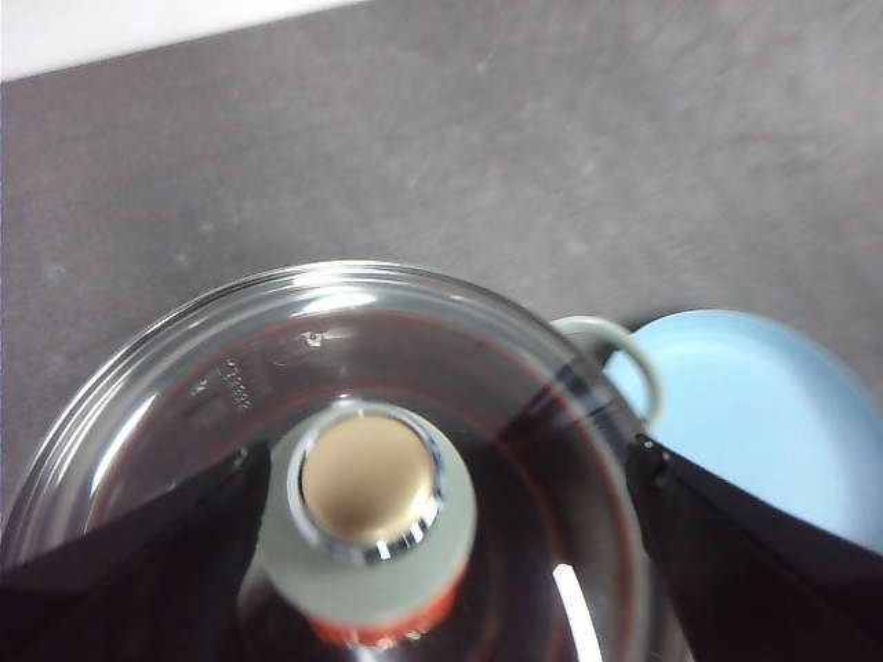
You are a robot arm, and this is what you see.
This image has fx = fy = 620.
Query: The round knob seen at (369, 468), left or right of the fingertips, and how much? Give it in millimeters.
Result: 25 millimeters left
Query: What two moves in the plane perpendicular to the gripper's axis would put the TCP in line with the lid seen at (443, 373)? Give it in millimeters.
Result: 4 millimeters left and 49 millimeters down
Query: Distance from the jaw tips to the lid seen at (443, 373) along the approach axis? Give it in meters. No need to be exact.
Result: 0.15 meters
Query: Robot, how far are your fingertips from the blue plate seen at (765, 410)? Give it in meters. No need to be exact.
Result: 0.37 meters
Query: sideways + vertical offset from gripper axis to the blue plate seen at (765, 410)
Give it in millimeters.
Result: 215 millimeters right and 130 millimeters down
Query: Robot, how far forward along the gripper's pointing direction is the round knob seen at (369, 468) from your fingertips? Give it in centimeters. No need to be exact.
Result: 5 centimeters
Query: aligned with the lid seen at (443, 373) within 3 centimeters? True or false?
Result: false
